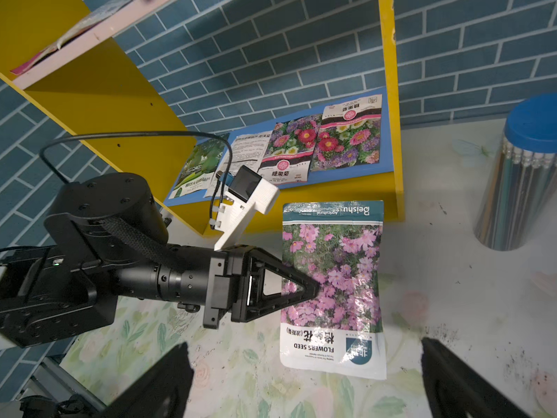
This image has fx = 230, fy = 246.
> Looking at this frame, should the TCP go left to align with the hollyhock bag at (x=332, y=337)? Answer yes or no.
no
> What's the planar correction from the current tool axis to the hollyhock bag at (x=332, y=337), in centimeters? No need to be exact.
right by 3 cm, down by 12 cm
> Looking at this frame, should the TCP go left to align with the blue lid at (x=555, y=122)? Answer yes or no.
no
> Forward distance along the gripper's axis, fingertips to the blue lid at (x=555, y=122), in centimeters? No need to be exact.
approximately 18 cm
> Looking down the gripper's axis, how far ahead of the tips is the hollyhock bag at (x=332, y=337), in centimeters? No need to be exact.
approximately 10 cm
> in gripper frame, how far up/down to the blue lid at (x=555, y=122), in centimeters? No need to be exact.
up by 6 cm
